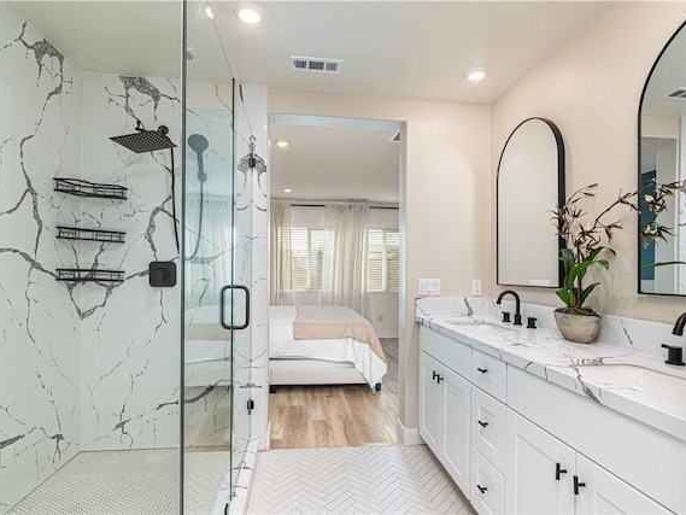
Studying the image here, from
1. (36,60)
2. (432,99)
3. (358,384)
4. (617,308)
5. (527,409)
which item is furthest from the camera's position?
(358,384)

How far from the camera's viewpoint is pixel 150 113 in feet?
7.51

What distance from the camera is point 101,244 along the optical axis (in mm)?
2241

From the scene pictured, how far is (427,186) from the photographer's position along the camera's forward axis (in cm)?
254

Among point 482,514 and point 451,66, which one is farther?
point 451,66

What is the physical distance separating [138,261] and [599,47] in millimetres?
2705

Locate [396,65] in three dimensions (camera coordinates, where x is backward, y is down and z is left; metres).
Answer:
(-2.12, -1.11, -0.31)

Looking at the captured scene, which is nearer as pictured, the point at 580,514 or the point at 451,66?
the point at 580,514

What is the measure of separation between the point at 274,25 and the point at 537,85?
149 cm

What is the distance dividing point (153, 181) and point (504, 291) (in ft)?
7.68

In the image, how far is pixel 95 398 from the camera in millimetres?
2235

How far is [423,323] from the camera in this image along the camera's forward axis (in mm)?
2384

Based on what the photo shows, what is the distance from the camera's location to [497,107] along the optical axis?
8.25 ft

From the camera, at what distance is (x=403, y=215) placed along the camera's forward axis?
102 inches

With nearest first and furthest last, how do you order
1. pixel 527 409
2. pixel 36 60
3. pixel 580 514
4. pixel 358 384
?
pixel 580 514 < pixel 527 409 < pixel 36 60 < pixel 358 384

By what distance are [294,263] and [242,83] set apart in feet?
14.4

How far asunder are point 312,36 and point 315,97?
2.00ft

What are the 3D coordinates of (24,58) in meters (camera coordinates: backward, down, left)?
(-1.82, -0.98, 1.57)

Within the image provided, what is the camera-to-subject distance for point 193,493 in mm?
1327

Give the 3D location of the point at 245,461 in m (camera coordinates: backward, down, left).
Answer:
(-2.13, 1.18, 0.57)

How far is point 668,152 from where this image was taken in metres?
1.35

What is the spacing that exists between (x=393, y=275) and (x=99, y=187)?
5.34 m

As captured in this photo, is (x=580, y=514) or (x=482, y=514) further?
(x=482, y=514)
